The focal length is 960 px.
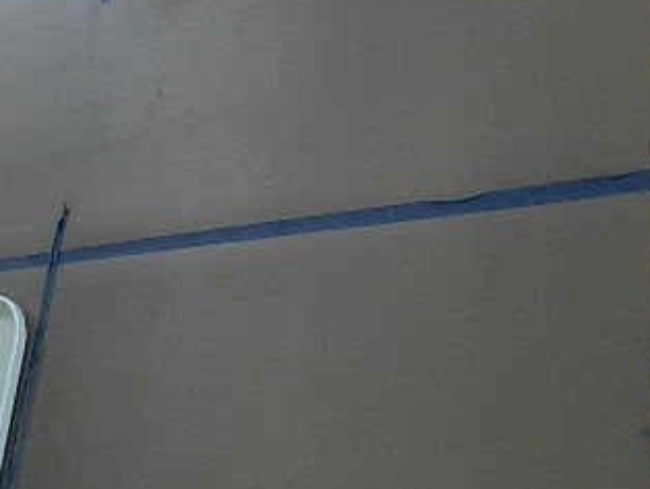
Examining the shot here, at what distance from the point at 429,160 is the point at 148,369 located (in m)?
0.21

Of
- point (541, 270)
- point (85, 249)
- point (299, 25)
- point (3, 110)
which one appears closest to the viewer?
point (541, 270)

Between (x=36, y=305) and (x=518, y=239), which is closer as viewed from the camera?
(x=518, y=239)

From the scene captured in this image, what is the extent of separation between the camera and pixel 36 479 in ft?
1.92

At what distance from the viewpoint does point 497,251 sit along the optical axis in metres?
0.46

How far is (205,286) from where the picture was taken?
1.828ft

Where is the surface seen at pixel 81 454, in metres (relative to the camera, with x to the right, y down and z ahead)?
(-0.148, 0.129, 0.569)

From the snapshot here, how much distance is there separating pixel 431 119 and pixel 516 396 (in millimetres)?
155

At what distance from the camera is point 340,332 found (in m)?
0.49

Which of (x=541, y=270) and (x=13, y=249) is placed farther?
(x=13, y=249)

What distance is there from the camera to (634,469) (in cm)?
39.6

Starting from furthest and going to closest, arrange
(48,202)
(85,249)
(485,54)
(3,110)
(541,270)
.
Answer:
(3,110), (48,202), (85,249), (485,54), (541,270)

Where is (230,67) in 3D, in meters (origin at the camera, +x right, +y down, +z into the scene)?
(-0.060, -0.113, 0.609)

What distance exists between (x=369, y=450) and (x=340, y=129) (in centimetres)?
18.1

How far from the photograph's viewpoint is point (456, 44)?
515 mm

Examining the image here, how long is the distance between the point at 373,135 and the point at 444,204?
0.06m

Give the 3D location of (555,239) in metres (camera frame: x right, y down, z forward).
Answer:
(0.103, -0.002, 0.448)

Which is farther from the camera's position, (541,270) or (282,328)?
(282,328)

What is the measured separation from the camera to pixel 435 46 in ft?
1.72

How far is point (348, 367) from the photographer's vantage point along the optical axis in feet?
1.59

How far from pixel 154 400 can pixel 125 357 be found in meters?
0.04

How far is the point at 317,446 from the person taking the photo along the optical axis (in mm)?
480

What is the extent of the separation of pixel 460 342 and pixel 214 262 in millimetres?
168
